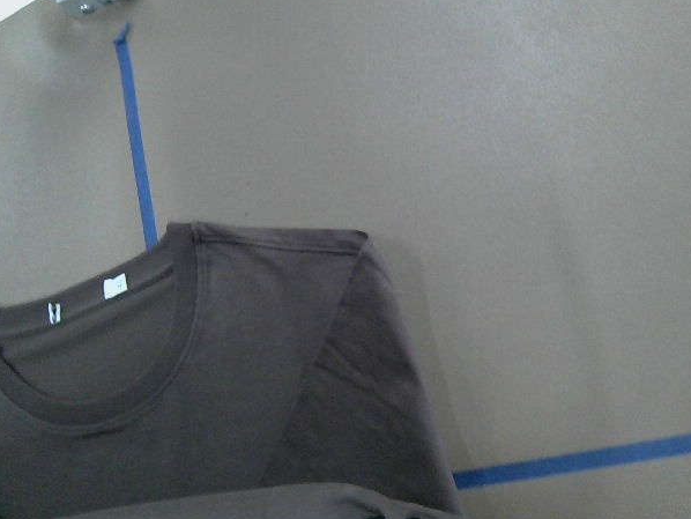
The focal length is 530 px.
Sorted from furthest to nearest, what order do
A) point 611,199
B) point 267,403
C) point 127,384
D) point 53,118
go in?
1. point 53,118
2. point 127,384
3. point 267,403
4. point 611,199

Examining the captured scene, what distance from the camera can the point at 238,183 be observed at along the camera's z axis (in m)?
0.364

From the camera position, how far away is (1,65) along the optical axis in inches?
16.98

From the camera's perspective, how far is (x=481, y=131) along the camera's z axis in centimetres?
32.6

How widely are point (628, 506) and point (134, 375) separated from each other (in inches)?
12.18

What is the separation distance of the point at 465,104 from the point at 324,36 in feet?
0.356

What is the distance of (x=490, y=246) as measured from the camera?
31.6 centimetres

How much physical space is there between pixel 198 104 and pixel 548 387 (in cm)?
29.5

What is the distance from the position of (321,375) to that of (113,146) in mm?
229

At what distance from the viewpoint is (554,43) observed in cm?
32.2

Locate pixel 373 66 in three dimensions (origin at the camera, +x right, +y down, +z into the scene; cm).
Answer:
(1.9, -12.6, 35.0)

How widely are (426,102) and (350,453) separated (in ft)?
0.727

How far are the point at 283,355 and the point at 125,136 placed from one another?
20.1cm

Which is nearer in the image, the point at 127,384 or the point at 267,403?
the point at 267,403

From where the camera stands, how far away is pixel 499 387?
0.304 metres

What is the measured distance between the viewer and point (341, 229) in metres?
0.340

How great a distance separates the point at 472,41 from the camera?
0.335 metres

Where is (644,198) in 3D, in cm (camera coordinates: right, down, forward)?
(16.7, -3.4, 29.8)

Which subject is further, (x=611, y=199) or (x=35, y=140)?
(x=35, y=140)

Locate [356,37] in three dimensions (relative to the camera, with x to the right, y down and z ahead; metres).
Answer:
(0.007, -0.147, 0.356)

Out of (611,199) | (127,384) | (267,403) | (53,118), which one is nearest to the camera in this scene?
(611,199)

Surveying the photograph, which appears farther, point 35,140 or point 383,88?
point 35,140

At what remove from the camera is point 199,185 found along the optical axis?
37.2 cm
